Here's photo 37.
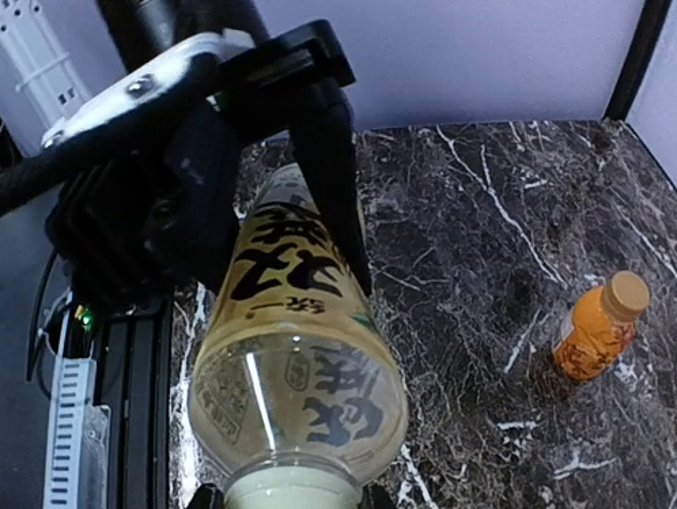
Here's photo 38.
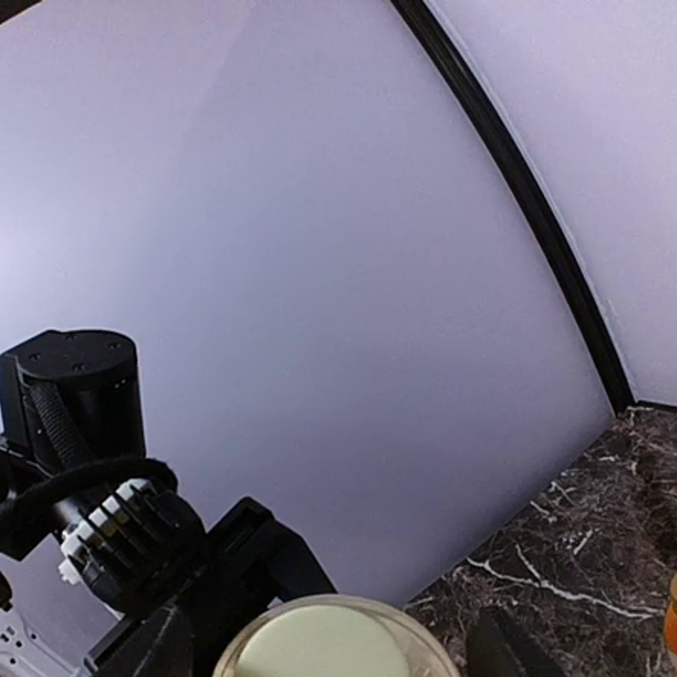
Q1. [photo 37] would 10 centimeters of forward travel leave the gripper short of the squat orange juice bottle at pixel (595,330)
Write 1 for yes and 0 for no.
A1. 1

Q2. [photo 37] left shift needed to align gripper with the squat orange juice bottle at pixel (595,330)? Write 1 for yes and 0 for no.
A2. 0

